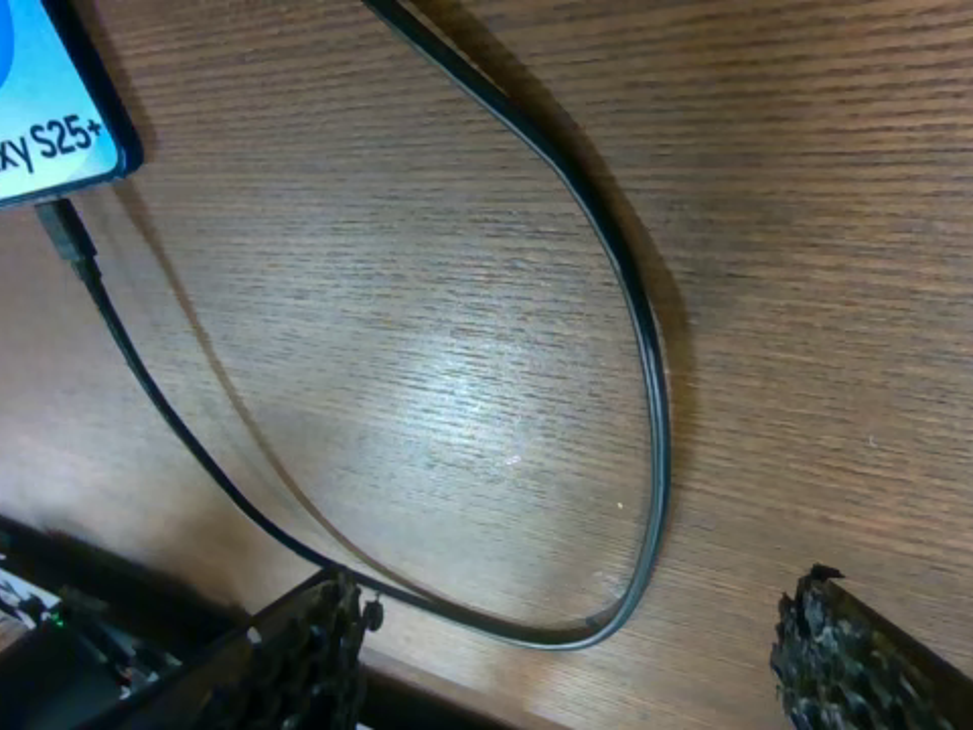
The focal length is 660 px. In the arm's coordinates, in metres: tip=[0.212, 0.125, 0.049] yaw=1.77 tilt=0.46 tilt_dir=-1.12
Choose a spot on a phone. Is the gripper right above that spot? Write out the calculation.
Phone: at (39, 140)
Where the gripper would land: (708, 389)
Error right in the image ~ -0.202 m
Error up in the image ~ 0.037 m
Image right, in the arm's axes = (cos(yaw), sin(yaw)) = (cos(1.77), sin(1.77)) = (-0.198, 0.980)
Image up, in the arm's axes = (-sin(yaw), cos(yaw)) = (-0.980, -0.198)
Move = error right * image right + error up * image up = -0.202 * (-0.198, 0.980) + 0.037 * (-0.980, -0.198) = (0.004, -0.205) m
Goal = tip + move = (0.212, 0.125) + (0.004, -0.205) = (0.216, -0.080) m
Distance to move = sqrt(0.004**2 + (-0.205)**2) = 0.205 m
Lined up (within 0.02 m)? 0.205 >= 0.02, so no
